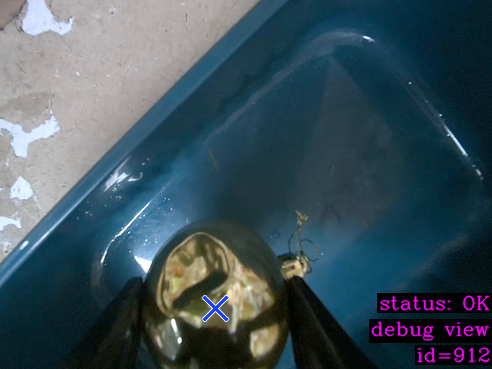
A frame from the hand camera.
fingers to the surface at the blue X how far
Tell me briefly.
Straight-line range from the fingertips to the surface at the blue X: 0.9 inches.

